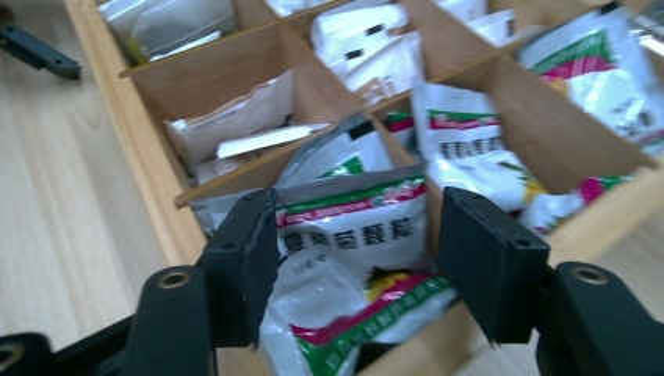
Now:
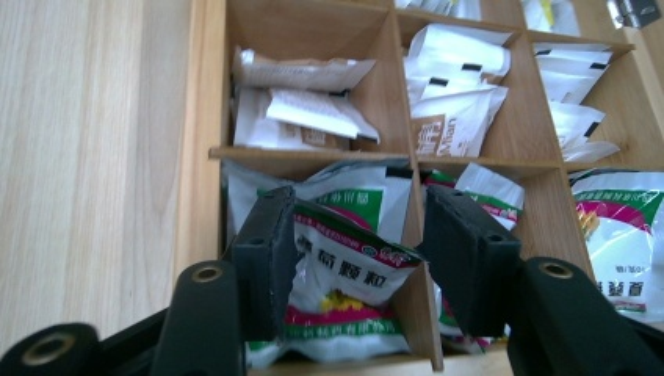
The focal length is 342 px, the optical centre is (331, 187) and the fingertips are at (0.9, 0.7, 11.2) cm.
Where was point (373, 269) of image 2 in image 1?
[392, 216]
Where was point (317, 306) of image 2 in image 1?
[364, 300]
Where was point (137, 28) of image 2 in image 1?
[82, 174]
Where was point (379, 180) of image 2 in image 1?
[349, 148]
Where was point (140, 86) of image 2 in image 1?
[105, 217]
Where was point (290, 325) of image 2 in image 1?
[347, 330]
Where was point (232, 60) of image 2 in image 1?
[170, 139]
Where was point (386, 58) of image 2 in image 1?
[300, 62]
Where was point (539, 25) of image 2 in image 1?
out of view
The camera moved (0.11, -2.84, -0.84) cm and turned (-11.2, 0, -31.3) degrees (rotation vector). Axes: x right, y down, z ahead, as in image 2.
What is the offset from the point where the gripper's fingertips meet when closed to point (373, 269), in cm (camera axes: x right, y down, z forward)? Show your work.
Same point in image 1: (392, 216)
Lens distortion: small
With the camera's turn undone = (392, 216) rotated by (11.2, 0, 31.3) degrees = (386, 180)
Parallax in y = 180 - 269 = -89 px
Pixels from centre = 180 - 187 = -7 px
Depth = (focal length · move down - pixels from centre · move ahead) / parallax = (342 · (-2.84) - (-7) · (-0.84)) / (-89) = (-971.28 - 5.88) / (-89) = -977.16 / (-89) = 11.0 cm
Right of the camera = (x - centre x) · depth / focal length = (373 - 331) · 11.0 / 342 = 1.4 cm
Down from the camera = (y - centre y) · depth / focal length = (269 - 187) · 11.0 / 342 = 2.6 cm
Offset = (right, down, depth) - fingertips = (1.4, 2.6, 11.0) - (0.9, 0.7, 11.2) = (0.5, 1.9, -0.2) cm
Between the fingers? maybe
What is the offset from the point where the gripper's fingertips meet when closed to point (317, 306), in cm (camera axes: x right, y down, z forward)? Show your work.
Same point in image 1: (364, 300)
Lens distortion: small
With the camera's turn undone = (364, 300) rotated by (11.2, 0, 31.3) degrees = (319, 233)
Parallax in y = 233 - 306 = -73 px
Pixels from centre = 233 - 187 = 46 px
Depth = (focal length · move down - pixels from centre · move ahead) / parallax = (342 · (-2.84) - 46 · (-0.84)) / (-73) = (-971.28 - (-38.64)) / (-73) = -932.64 / (-73) = 12.8 cm
Right of the camera = (x - centre x) · depth / focal length = (317 - 331) · 12.8 / 342 = -0.5 cm
Down from the camera = (y - centre y) · depth / focal length = (306 - 187) · 12.8 / 342 = 4.5 cm
Offset = (right, down, depth) - fingertips = (-0.5, 4.5, 12.8) - (0.9, 0.7, 11.2) = (-1.4, 3.8, 1.6) cm
Between the fingers? no
